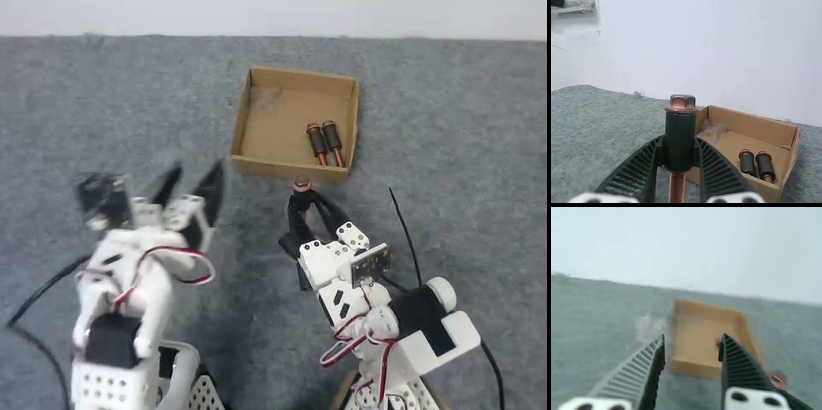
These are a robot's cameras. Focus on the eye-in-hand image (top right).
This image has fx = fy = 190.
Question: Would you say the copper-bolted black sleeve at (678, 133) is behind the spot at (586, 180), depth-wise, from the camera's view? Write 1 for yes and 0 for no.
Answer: 0

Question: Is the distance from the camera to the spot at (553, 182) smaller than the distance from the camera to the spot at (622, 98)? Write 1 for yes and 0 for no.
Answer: 1

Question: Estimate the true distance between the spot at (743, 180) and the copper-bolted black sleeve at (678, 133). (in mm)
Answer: about 46 mm

